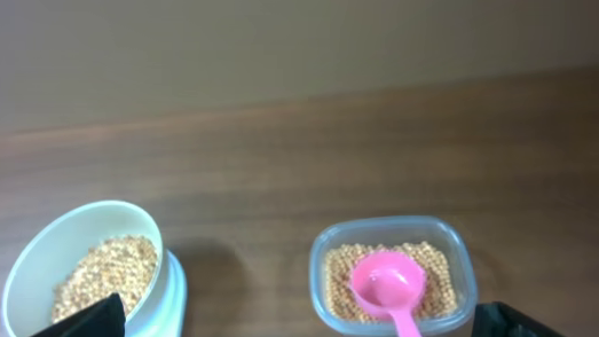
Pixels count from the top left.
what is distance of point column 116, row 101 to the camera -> 64.7 centimetres
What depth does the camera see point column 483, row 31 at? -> 55.7 centimetres
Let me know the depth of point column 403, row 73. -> 61.7 centimetres
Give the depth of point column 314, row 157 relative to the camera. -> 56.9 centimetres
